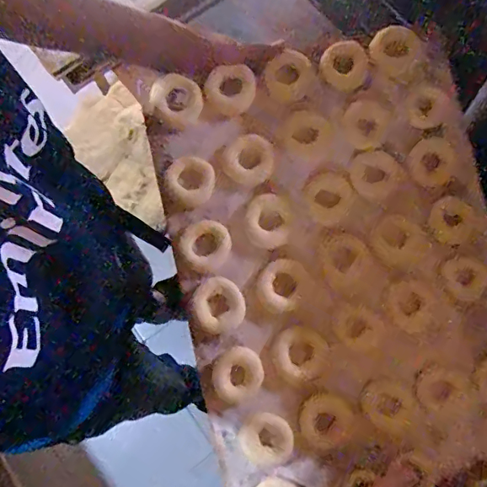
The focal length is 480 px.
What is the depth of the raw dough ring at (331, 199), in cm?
63.1
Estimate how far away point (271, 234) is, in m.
0.616
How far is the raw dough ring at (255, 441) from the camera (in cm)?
59.7
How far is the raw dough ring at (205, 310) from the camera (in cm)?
60.2
